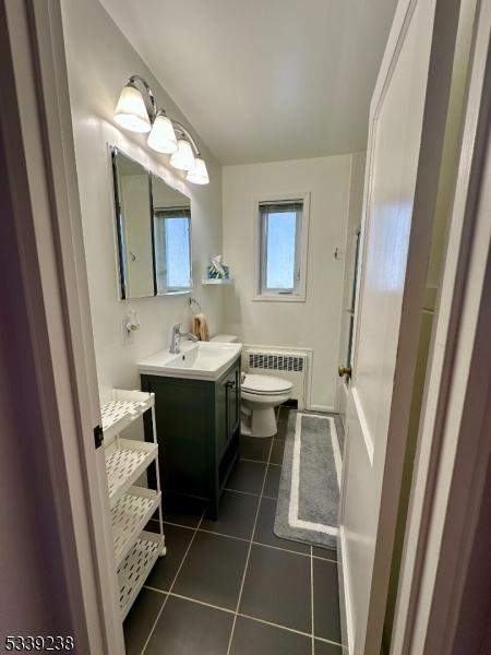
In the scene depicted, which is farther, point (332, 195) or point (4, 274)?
point (332, 195)

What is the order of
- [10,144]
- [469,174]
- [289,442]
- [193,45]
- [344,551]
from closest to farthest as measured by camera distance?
[469,174] < [10,144] < [344,551] < [193,45] < [289,442]

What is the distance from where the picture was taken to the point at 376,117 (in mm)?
895

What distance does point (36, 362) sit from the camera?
532 mm

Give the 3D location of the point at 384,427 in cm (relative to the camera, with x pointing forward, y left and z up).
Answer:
(57, -29, -21)

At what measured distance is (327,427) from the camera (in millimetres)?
2467

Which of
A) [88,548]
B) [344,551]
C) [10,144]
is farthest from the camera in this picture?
[344,551]

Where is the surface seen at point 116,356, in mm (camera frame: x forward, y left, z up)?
(1280, 615, -137)

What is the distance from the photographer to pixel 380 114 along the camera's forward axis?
85 cm

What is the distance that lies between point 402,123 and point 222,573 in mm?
1761

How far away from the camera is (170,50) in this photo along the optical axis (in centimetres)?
132

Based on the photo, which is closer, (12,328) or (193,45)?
(12,328)

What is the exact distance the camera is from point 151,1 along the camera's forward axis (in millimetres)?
1086

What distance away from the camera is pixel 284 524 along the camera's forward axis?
4.88 feet

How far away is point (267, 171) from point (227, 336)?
1595 mm

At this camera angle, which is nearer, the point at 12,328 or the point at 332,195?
the point at 12,328

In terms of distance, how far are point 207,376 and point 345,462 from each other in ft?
2.45

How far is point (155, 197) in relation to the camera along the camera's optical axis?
1.53m

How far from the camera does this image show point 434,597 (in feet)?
1.44

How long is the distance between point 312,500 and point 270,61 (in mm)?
2460

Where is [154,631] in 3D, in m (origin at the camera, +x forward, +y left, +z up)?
(1.03, 0.35, -1.16)

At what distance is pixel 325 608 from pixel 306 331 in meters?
1.93

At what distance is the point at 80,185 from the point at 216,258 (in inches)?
56.5
